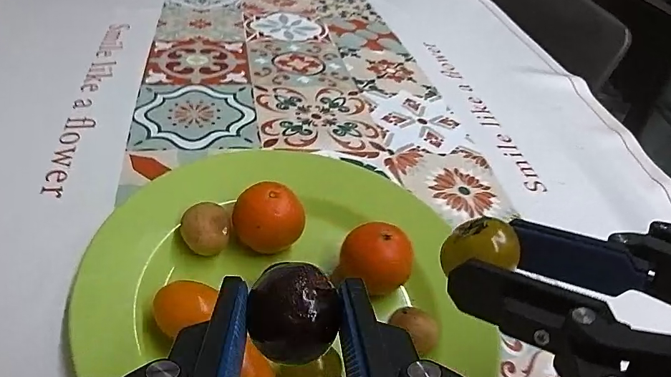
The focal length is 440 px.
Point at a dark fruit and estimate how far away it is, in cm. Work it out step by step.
Position in the image: (295, 303)
Edge pixels: (287, 363), (300, 262)
Size in pixels = sqrt((300 - 287)^2 + (363 - 262)^2) = 102 px
Physical size ≈ 2.7 cm
Depth = focal length * physical size / size in pixels = 440 * 2.7 / 102 = 11.6 cm
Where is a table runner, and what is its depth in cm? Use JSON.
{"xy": [271, 51], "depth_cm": 44.3}
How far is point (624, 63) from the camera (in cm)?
186.1
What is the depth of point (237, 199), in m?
0.24
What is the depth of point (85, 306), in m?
0.19
